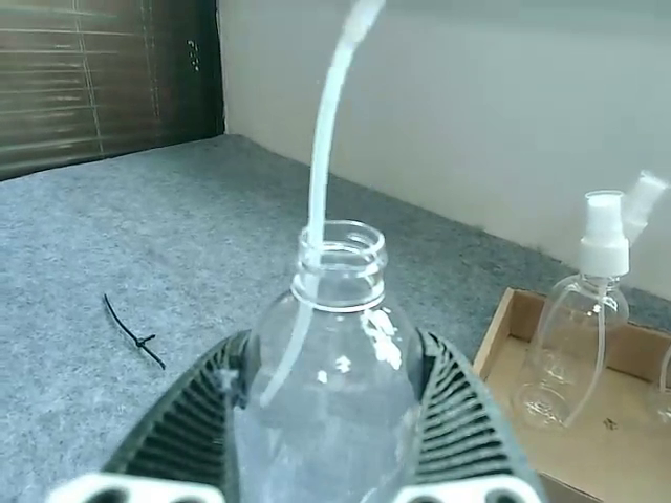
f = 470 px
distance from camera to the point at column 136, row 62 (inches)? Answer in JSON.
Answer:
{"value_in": 25.9}
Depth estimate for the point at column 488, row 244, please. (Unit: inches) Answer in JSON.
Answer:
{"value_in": 19.4}
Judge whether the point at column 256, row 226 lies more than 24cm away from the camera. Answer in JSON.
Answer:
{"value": true}
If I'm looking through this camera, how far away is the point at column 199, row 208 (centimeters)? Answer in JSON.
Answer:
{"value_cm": 52.6}
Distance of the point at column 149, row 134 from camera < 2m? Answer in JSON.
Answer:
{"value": true}
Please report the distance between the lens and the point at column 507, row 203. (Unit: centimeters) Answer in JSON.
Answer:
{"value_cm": 49.3}
